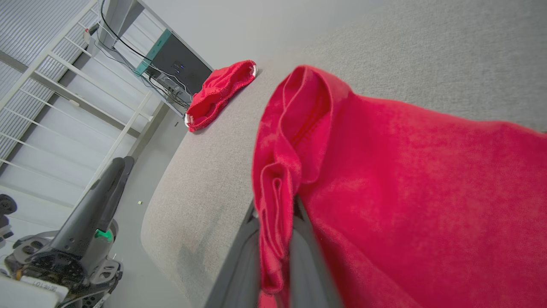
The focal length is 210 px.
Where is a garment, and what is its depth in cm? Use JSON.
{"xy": [230, 78], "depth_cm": 42.9}
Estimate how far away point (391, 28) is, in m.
0.251
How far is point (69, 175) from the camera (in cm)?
197.5
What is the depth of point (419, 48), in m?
0.206
